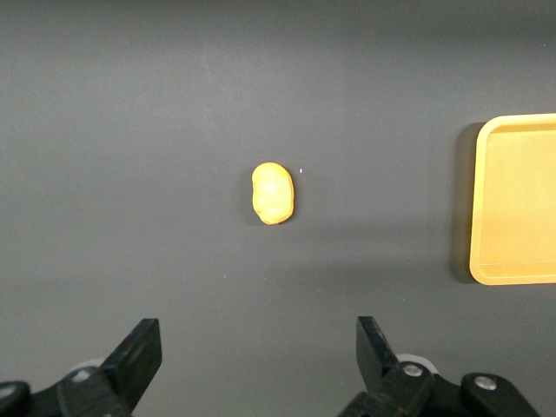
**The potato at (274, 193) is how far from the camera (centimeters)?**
approximately 49.6 centimeters

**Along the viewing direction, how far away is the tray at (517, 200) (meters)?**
approximately 0.535 meters

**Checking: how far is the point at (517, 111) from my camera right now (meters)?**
approximately 0.514 meters

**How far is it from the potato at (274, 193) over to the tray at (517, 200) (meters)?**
approximately 0.391 meters

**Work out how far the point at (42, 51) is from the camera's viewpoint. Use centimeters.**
approximately 51.3 centimeters

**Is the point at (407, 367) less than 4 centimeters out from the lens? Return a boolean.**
false

